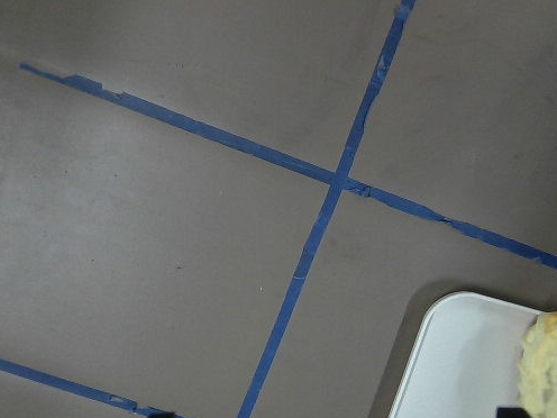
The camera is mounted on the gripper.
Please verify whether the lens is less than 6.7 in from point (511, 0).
no
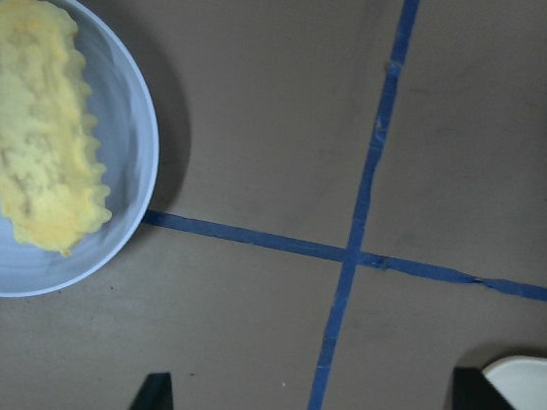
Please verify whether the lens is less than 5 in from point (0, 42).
no
